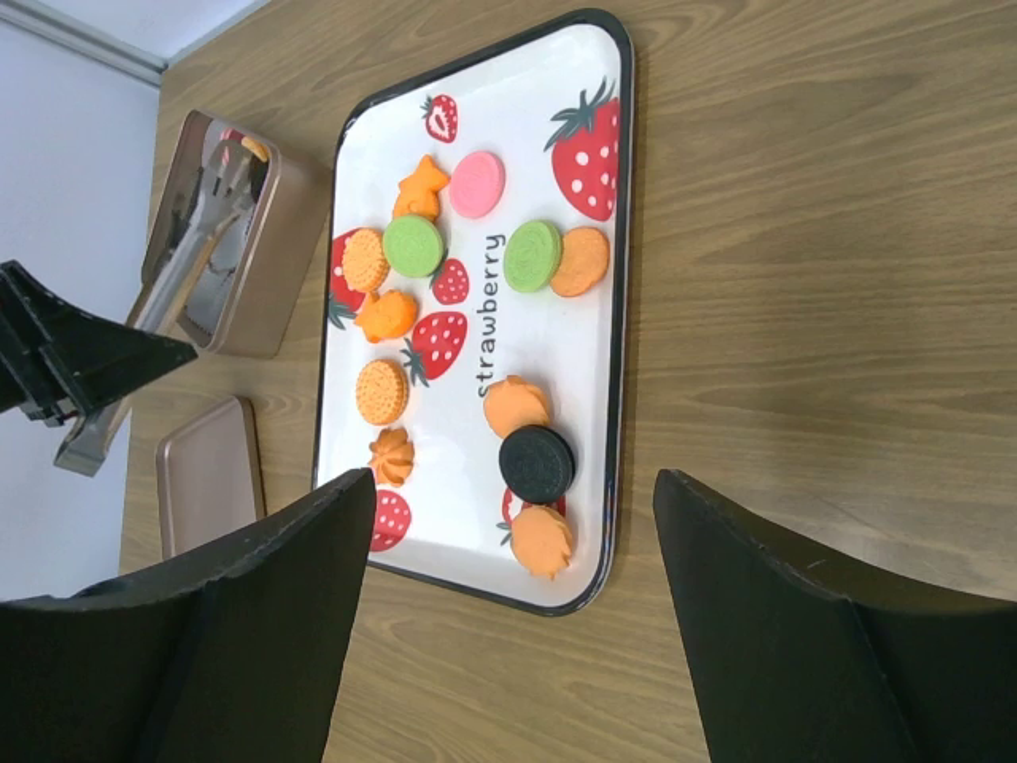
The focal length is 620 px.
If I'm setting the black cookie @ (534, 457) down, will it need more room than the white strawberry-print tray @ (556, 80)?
No
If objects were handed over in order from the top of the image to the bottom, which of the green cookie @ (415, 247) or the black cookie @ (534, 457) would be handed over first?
The green cookie
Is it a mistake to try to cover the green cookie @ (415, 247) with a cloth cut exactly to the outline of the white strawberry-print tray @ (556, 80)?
No
